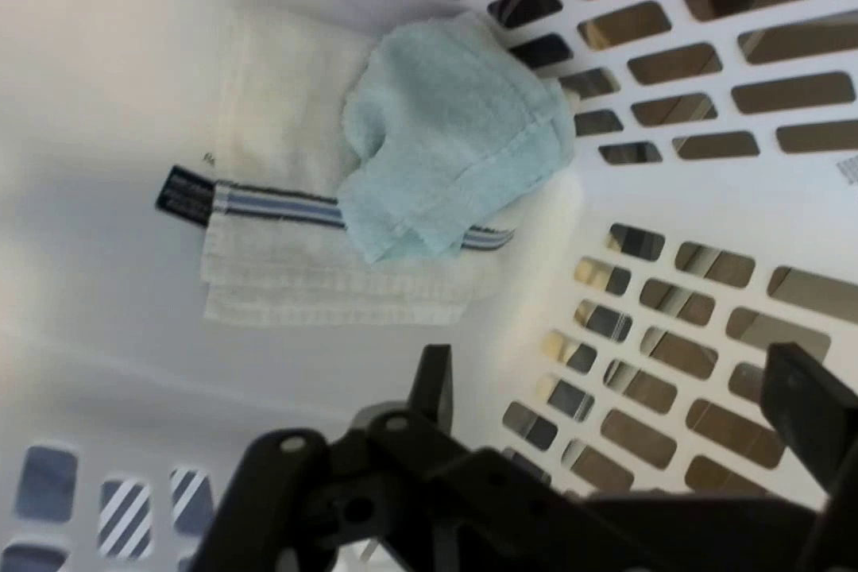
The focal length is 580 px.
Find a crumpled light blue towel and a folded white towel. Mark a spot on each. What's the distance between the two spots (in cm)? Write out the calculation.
Crumpled light blue towel: at (459, 134), depth ≈ 32.9 cm
Folded white towel: at (276, 254), depth ≈ 34.5 cm
Offset in the image plane ≈ 12.8 cm
Depth offset = 34.5 − 32.9 = 1.6 cm
Distance = √(offset in the image plane² + depth offset²) = √(12.8² + 1.6²) = 12.9 cm
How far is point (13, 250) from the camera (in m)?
0.286
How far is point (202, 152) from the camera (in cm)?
31.6
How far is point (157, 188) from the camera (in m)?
0.311
